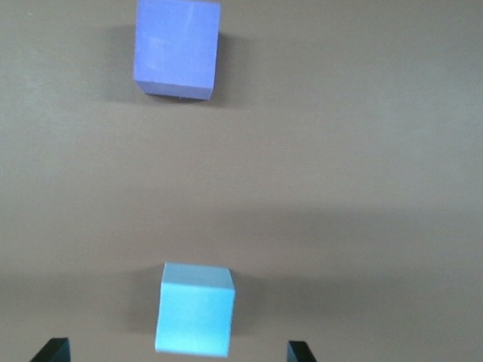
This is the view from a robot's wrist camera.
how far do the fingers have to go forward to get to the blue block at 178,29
Roughly 12.6 centimetres

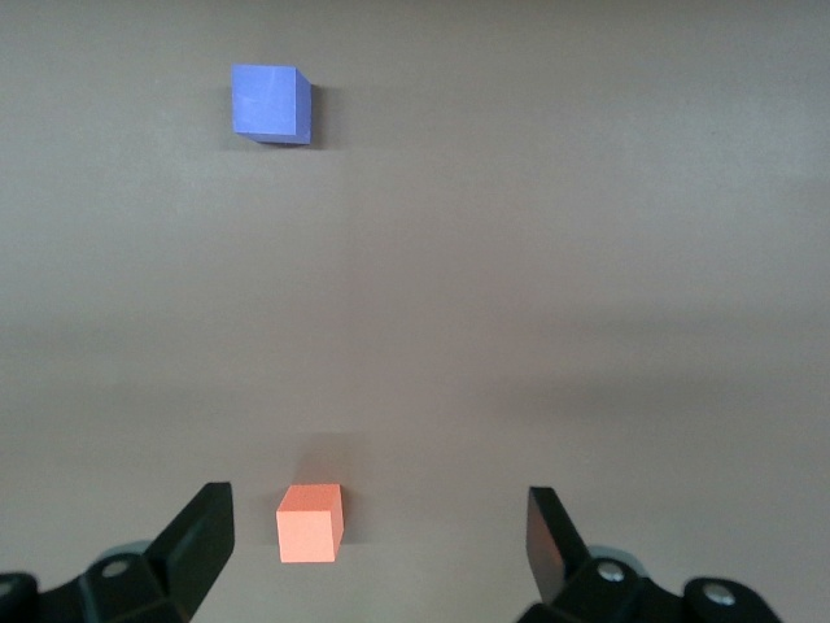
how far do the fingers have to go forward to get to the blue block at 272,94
Roughly 32.7 centimetres

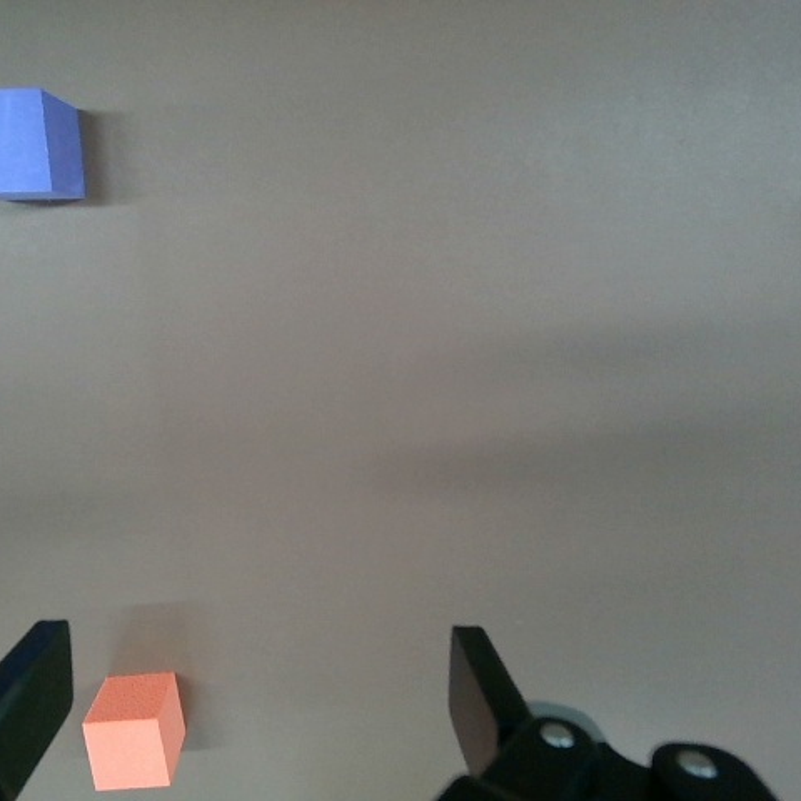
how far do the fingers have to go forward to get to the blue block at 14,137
Roughly 25.6 centimetres

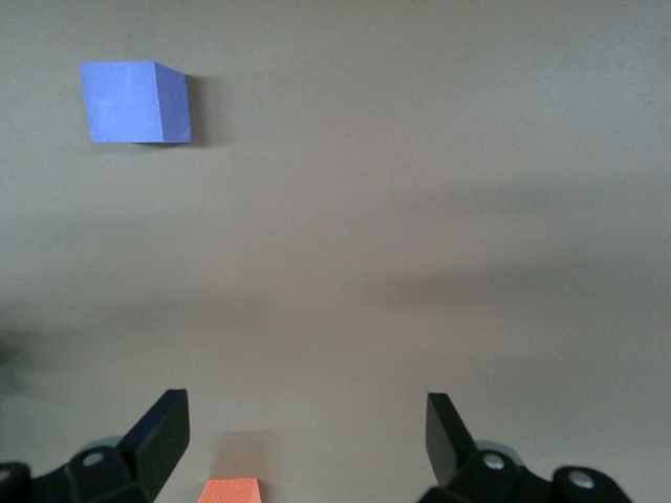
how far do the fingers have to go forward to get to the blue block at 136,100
Roughly 17.4 centimetres

